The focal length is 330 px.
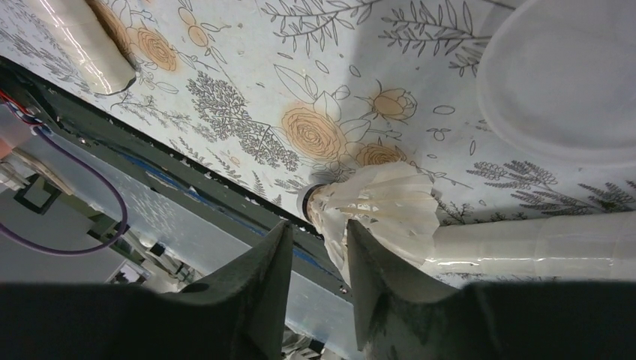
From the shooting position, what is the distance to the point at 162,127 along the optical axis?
0.265m

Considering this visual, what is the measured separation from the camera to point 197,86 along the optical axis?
198 mm

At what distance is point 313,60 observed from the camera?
141 mm

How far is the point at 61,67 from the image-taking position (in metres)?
0.271

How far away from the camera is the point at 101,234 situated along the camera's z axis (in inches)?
82.33

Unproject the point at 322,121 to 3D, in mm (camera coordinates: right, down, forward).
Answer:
(1, -32, 169)

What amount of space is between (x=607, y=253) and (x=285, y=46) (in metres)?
0.152

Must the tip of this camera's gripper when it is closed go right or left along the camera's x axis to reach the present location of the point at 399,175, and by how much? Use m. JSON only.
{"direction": "right", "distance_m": 0.038}

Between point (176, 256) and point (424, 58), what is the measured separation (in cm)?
75.5

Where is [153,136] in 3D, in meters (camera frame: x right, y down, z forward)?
(-0.151, -0.042, 0.290)

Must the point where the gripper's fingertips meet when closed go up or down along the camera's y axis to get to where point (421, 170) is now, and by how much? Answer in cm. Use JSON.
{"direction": "up", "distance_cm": 2.5}

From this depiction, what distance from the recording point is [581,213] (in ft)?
0.442

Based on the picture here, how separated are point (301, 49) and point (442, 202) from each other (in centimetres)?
10.5

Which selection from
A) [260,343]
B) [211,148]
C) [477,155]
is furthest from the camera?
[211,148]

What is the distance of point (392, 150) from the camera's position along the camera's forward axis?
16.1 centimetres

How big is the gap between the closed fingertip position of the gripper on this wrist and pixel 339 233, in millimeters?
14

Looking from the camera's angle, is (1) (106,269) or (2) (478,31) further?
(1) (106,269)

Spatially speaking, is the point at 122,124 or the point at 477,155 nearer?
the point at 477,155

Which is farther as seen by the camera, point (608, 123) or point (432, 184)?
point (432, 184)

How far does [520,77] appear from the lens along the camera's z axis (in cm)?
10.6

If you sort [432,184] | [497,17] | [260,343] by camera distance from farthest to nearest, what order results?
[432,184] → [497,17] → [260,343]

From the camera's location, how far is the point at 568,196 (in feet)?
0.431

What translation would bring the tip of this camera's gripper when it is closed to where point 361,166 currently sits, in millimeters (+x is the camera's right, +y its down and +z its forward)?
(24, -28, 33)

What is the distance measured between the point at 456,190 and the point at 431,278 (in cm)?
9.5

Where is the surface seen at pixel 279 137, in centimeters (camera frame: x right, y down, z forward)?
(-2.6, -2.8, 19.9)

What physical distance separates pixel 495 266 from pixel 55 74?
37.5 cm

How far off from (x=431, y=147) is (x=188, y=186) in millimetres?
275
